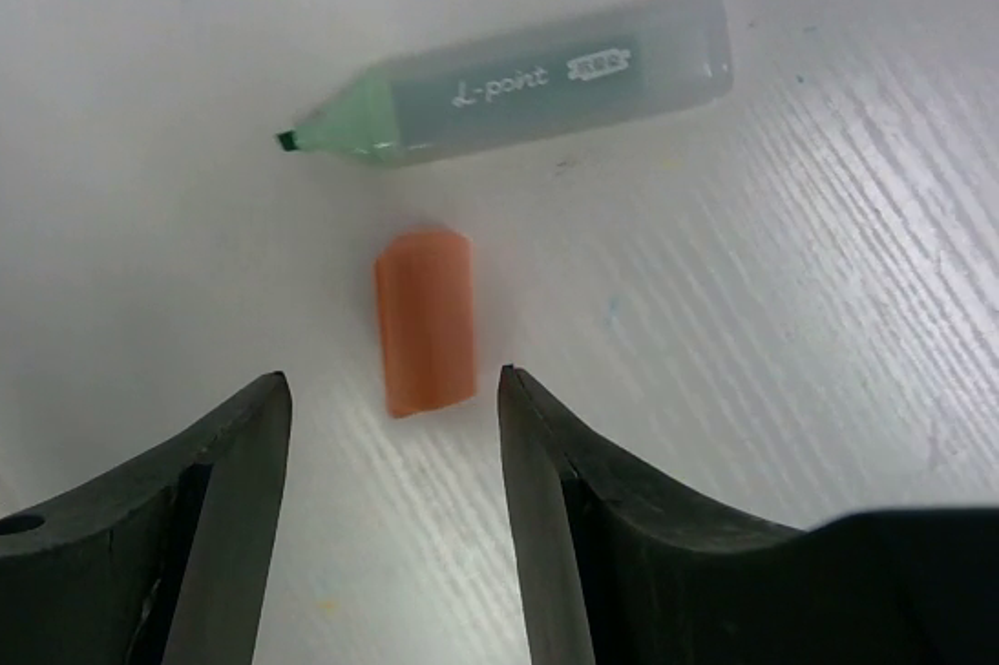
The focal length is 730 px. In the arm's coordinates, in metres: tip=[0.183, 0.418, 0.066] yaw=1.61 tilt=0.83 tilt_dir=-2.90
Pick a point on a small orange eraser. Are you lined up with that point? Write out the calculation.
Small orange eraser: at (424, 267)
Spot straight below the gripper: (413, 370)
Error right in the picture ≈ 0.003 m
Error up in the picture ≈ 0.024 m
Picture right, in the arm's axes = (cos(yaw), sin(yaw)) = (cos(1.61), sin(1.61)) = (-0.039, 0.999)
Picture up, in the arm's axes = (-sin(yaw), cos(yaw)) = (-0.999, -0.039)
Move = error right * picture right + error up * picture up = 0.003 * (-0.039, 0.999) + 0.024 * (-0.999, -0.039) = (-0.024, 0.002) m
Goal = tip + move = (0.183, 0.418) + (-0.024, 0.002) = (0.159, 0.420) m
Distance to move = sqrt((-0.024)^2 + 0.002^2) = 0.024 m
Lined up (within 0.02 m)? 0.024 >= 0.02, so no
